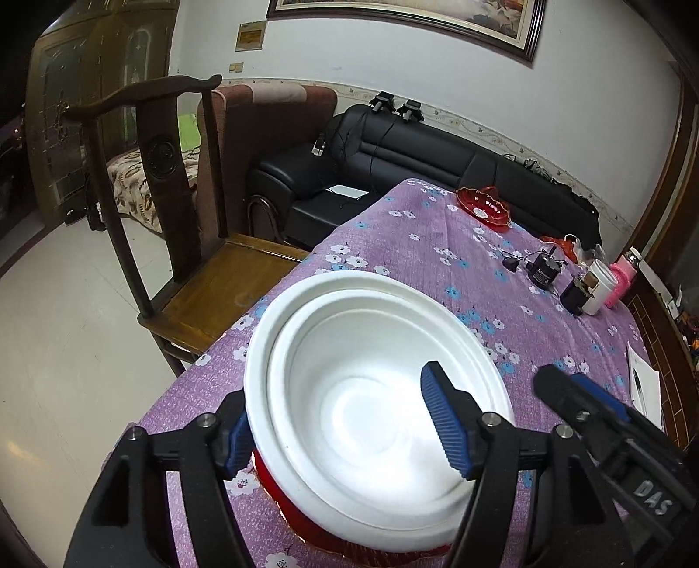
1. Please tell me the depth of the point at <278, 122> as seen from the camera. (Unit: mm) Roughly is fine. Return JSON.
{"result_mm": 1127}
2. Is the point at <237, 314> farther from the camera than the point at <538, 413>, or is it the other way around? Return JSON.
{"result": "point at <237, 314>"}
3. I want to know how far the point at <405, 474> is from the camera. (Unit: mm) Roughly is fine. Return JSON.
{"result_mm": 105}
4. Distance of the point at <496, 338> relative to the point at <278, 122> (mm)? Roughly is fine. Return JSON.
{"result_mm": 1351}
